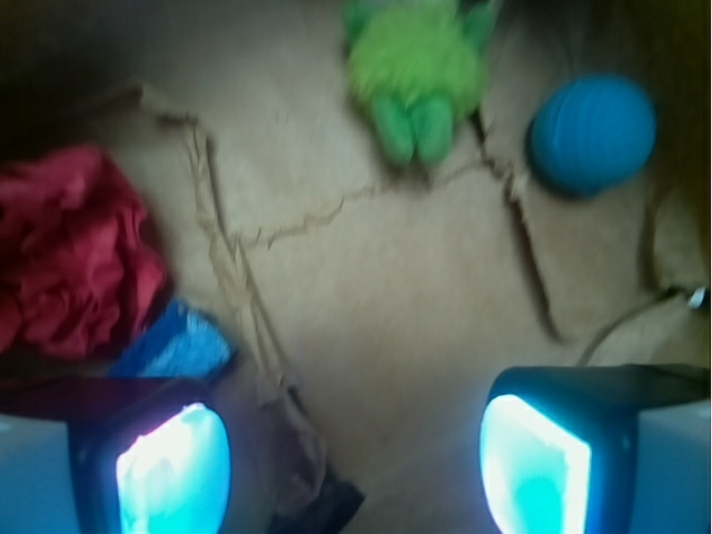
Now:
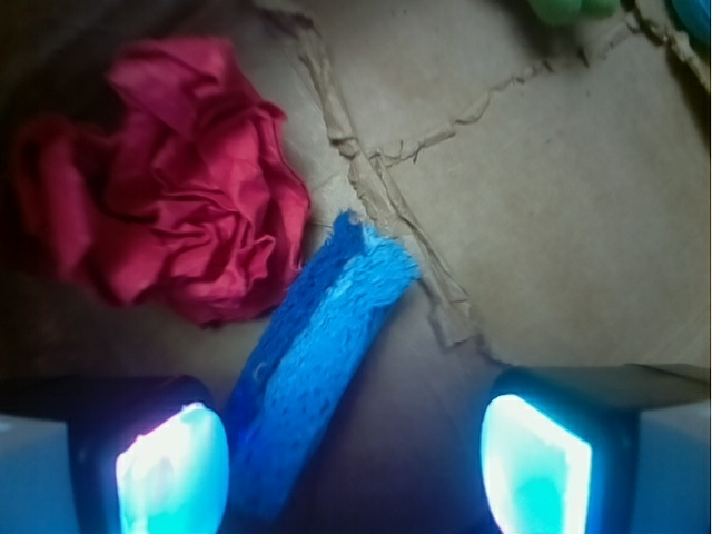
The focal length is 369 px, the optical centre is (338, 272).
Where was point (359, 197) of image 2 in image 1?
[215, 270]
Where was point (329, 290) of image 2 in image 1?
[154, 358]
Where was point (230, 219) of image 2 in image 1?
[86, 290]
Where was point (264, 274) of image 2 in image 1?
[106, 338]
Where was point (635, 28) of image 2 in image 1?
[481, 162]
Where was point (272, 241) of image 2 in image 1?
[116, 312]
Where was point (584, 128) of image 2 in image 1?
[415, 240]
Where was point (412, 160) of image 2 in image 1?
[266, 246]
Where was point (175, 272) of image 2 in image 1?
[28, 335]
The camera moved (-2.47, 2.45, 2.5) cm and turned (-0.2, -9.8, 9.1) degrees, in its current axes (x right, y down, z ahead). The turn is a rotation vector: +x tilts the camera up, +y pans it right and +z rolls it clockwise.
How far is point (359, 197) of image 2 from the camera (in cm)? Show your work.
Same point in image 1: (215, 270)
Lens distortion: small
Corrected for the turn = (215, 270) rotated by (0.2, 9.8, -9.1) degrees = (283, 283)
Disparity in y = 283 - 197 = 86 px
Pixels from centre = 283 - 272 = 11 px
Depth = (focal length * move down - pixels from centre * move ahead) / disparity = (369 * 2.45 - 11 * 2.5) / 86 = (904.05 - 27.5) / 86 = 876.55 / 86 = 10.2 cm
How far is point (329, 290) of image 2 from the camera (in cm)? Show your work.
Same point in image 1: (154, 358)
Lens distortion: small
Corrected for the turn = (154, 358) rotated by (0.2, 9.8, -9.1) degrees = (242, 373)
Disparity in x = 242 - 329 = -87 px
Pixels from centre = 242 - 338 = -96 px
Depth = (focal length * move right - pixels from centre * move ahead) / disparity = (369 * (-2.47) - (-96) * 2.5) / (-87) = (-911.43 - (-240)) / (-87) = -671.43 / (-87) = 7.7 cm
